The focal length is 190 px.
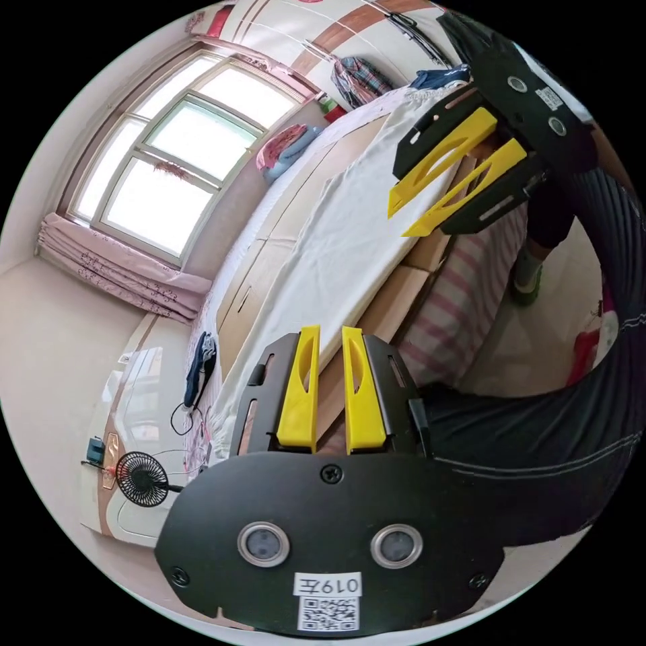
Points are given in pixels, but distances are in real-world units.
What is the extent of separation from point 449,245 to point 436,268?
57 millimetres

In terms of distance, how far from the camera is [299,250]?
1.513 feet

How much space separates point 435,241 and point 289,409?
0.275 meters

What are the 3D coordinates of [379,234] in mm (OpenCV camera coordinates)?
(92, -158, 286)

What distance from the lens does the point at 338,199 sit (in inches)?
16.99

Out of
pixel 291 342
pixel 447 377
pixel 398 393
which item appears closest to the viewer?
pixel 398 393

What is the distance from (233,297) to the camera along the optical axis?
92.6 centimetres

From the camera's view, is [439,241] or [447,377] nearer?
[439,241]

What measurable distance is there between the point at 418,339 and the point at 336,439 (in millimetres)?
187

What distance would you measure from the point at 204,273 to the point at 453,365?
8.650 ft

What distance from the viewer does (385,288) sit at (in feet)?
0.826

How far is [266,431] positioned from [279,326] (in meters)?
0.354

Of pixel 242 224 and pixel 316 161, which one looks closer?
pixel 316 161

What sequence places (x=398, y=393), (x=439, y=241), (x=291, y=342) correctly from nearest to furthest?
1. (x=398, y=393)
2. (x=291, y=342)
3. (x=439, y=241)

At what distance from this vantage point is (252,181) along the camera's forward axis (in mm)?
1897

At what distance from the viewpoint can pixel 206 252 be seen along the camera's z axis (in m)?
2.016

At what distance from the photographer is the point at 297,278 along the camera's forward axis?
420 millimetres

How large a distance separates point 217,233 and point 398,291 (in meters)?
2.572

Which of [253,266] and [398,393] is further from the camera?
[253,266]

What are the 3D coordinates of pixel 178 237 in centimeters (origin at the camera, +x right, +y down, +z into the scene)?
(-200.3, -124.6, 195.3)

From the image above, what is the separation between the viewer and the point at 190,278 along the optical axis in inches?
74.33

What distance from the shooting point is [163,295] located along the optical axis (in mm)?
1751

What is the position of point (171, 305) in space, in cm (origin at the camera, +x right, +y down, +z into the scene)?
(-186.2, -28.8, 183.8)
